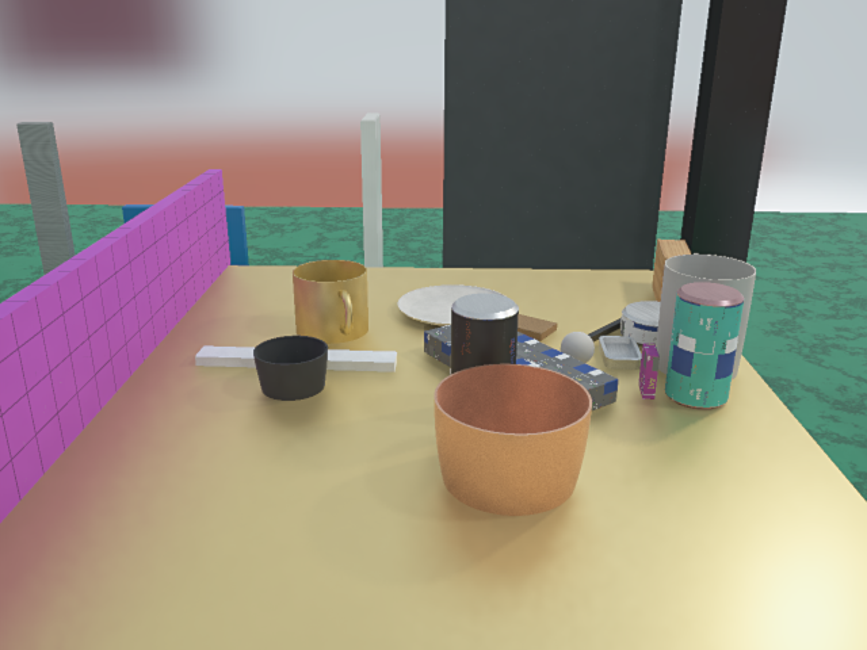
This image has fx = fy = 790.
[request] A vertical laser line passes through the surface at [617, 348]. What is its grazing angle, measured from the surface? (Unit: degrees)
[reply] approx. 88°
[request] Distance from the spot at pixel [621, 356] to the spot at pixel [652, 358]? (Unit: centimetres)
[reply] approx. 11 cm
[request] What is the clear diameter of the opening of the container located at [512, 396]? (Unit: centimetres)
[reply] approx. 13 cm
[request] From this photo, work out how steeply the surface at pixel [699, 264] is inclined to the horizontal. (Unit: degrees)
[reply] approx. 90°
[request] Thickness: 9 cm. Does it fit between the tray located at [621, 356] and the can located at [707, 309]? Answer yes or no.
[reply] no
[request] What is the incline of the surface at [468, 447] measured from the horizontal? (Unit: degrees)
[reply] approx. 87°
